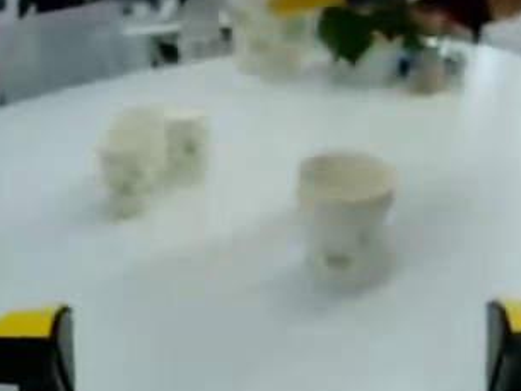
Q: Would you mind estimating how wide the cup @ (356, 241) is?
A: 5.7 cm
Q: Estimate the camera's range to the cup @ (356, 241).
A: 25.0 cm
